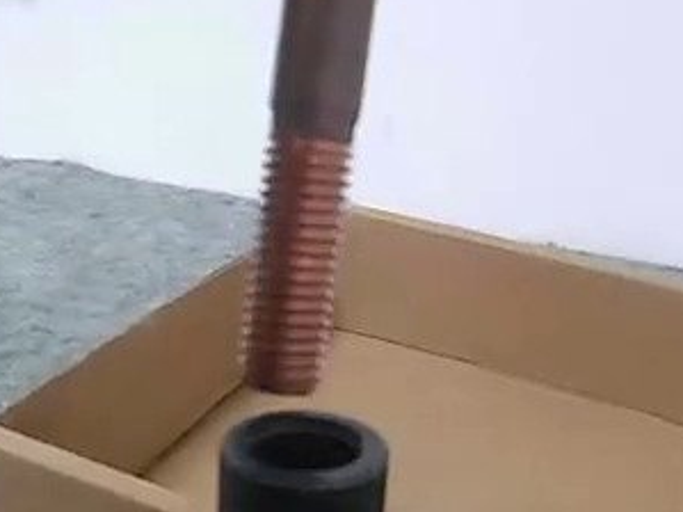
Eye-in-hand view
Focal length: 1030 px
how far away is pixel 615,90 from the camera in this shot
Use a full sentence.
Along the camera's viewing axis, pixel 615,90 is 0.395 metres out.
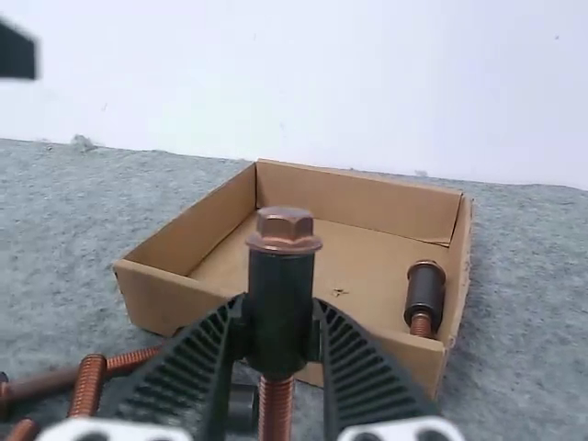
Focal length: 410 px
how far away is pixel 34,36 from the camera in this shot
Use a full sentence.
Along the camera's viewing axis, pixel 34,36 is 0.460 metres out.
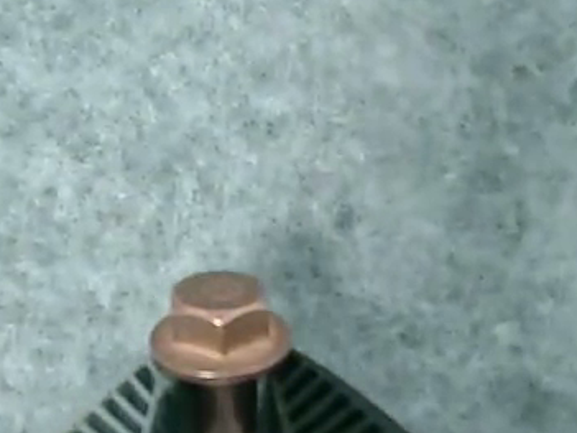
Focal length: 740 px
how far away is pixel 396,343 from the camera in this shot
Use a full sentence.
Along the camera's viewing axis, pixel 396,343 is 0.146 metres out.
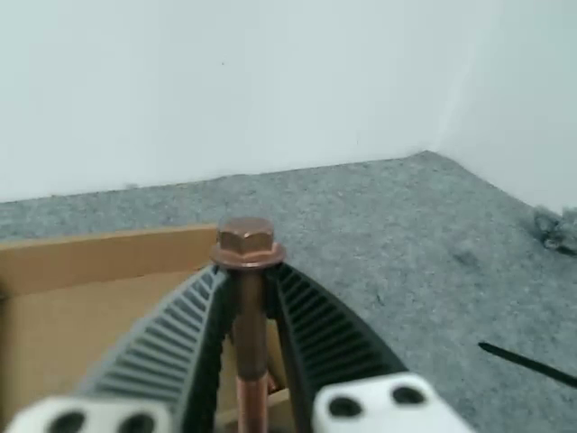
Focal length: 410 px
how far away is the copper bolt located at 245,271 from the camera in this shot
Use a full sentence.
Along the camera's viewing axis, the copper bolt located at 245,271 is 0.114 metres out.
